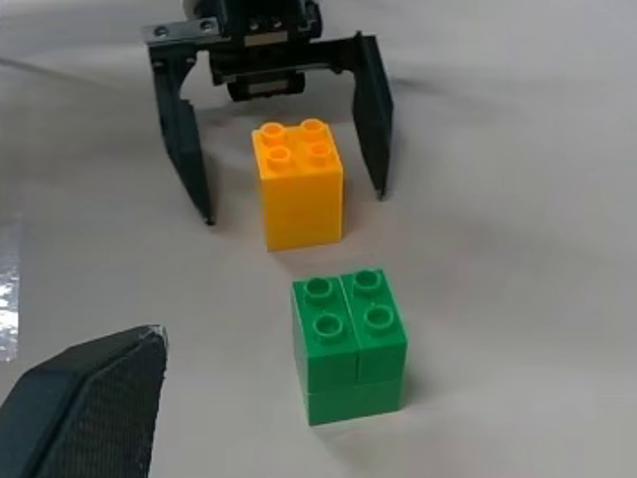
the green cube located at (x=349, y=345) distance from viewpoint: 0.209m
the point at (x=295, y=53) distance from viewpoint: 0.320m
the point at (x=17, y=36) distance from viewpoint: 0.410m
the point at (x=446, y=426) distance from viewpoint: 0.226m
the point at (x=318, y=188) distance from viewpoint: 0.268m
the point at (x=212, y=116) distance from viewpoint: 0.351m
